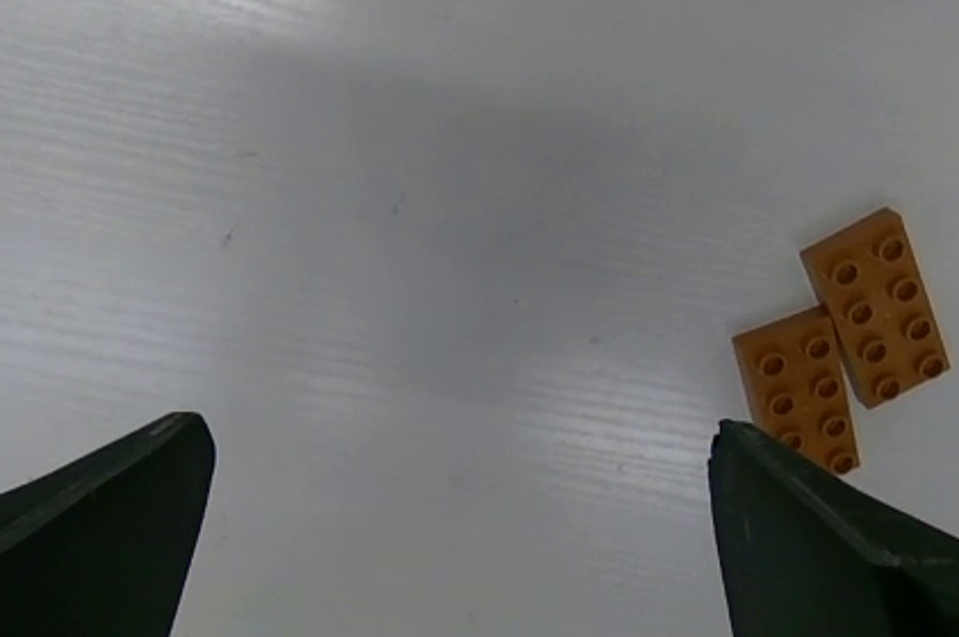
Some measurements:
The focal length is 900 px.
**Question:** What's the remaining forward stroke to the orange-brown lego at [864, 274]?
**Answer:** 11.7 cm

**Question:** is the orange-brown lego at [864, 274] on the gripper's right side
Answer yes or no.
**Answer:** Yes

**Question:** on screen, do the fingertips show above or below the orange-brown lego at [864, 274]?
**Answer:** Below

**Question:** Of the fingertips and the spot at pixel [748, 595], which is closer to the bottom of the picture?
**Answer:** The spot at pixel [748, 595]

